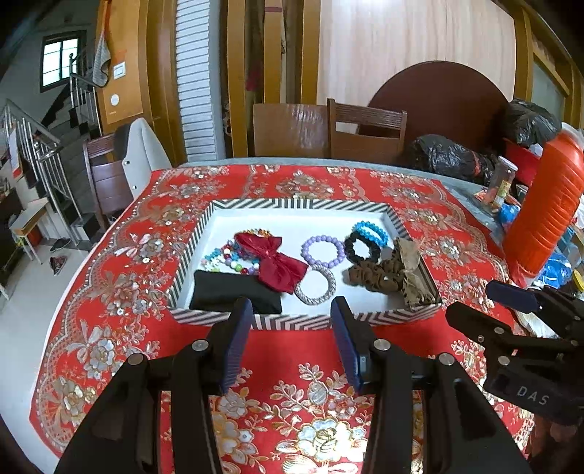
**Question:** Which is closer: the striped tray @ column 299, row 204, the spot at pixel column 220, row 145?
**Answer:** the striped tray @ column 299, row 204

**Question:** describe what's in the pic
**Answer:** A white tray holding beaded bracelets, fabric bows and hair ties sits on a table with a red floral covering, with black gripper fingers in the foreground and chairs behind.

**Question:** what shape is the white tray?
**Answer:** The white tray is rectangular.

**Question:** How far from the camera would you say the black scrunchie @ column 361, row 248 is? Roughly is fine. Spell it out.
**Answer:** thirty-five centimetres

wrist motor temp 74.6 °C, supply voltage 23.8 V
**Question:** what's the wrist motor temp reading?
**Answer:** 74.6 °C

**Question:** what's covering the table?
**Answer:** a red floral tablecloth

**Question:** How far is the red bow @ column 277, row 260 away from the striped tray @ column 299, row 204? Roughly is fine. Spell it out.
**Answer:** fifteen centimetres

**Question:** Are the camera and the tan bow @ column 410, row 270 less than 40 centimetres apart?
**Answer:** yes

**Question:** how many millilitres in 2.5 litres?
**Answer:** 2500 ml

